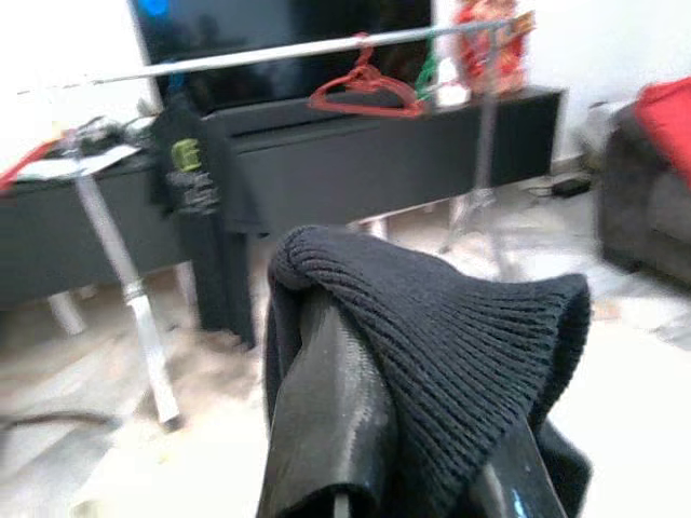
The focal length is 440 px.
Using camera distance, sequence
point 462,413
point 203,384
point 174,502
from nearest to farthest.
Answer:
point 462,413
point 174,502
point 203,384

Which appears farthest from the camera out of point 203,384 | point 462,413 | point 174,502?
point 203,384

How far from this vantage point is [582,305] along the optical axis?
69 mm

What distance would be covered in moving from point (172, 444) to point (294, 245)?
1146 millimetres

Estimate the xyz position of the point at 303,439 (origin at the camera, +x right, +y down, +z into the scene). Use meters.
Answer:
(-0.007, 0.027, 0.064)

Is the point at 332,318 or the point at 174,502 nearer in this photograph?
the point at 332,318

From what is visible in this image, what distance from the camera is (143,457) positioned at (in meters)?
1.03

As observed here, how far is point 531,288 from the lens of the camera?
0.07 meters

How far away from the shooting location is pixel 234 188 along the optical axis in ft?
3.25

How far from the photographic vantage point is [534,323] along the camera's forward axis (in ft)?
0.20

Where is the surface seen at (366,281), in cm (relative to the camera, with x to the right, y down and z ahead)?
(0.3, 0.4, 6.9)

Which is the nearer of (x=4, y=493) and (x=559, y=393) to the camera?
(x=559, y=393)

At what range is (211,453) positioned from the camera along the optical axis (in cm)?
101.9

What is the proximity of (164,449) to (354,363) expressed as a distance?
1.16 m

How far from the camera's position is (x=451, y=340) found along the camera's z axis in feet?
0.20

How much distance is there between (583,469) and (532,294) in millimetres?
45

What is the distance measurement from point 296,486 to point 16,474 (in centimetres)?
130.7

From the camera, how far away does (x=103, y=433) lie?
42.90 inches

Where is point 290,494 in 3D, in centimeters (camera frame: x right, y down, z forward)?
(-0.9, 3.5, 6.3)

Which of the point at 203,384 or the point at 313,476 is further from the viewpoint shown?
the point at 203,384

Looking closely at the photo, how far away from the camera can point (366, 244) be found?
0.274 ft

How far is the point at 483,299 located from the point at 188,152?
1033 mm
